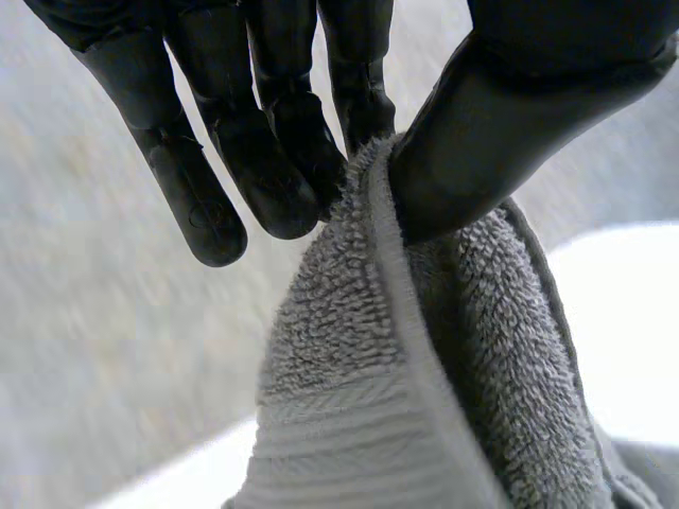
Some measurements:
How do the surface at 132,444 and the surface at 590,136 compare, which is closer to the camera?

the surface at 132,444

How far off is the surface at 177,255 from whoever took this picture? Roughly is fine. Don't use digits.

fifty-five centimetres

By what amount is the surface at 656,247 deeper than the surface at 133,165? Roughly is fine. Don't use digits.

nineteen centimetres

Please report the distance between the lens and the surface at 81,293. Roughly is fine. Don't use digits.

fifty centimetres

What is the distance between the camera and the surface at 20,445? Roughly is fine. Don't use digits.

forty-seven centimetres

